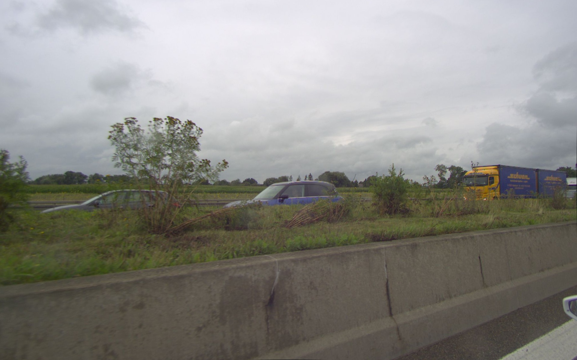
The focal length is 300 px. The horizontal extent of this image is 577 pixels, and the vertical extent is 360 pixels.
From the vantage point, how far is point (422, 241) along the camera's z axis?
3.05 m

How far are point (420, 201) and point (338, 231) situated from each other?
4.11 meters

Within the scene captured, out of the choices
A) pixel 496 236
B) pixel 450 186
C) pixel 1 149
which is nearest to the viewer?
pixel 1 149

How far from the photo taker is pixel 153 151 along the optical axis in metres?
3.72

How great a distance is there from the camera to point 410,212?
5.63 meters

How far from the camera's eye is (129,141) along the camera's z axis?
11.8ft

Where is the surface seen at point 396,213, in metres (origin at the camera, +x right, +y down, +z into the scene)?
(1.93, 0.55, 5.40)

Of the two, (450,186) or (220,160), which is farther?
(450,186)

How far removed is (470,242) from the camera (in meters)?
3.46

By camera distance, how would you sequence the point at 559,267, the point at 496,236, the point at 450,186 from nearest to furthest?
the point at 496,236
the point at 559,267
the point at 450,186

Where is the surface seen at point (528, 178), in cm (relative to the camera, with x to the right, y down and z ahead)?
(2616, -43, 3258)

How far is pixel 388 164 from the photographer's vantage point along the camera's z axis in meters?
5.62

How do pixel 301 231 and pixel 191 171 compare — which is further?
pixel 191 171

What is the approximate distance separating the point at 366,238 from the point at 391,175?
3025mm

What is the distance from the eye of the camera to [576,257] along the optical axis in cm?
502

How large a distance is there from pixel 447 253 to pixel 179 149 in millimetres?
3338

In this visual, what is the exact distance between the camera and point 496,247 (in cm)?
378

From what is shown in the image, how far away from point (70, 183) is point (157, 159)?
81.9m

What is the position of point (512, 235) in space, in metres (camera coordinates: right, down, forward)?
(3.02, 0.70, 4.03)

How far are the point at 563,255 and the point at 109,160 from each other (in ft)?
22.0

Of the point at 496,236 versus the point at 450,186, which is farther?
the point at 450,186

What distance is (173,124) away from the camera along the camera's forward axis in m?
3.71

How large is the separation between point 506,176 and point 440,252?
3371 cm
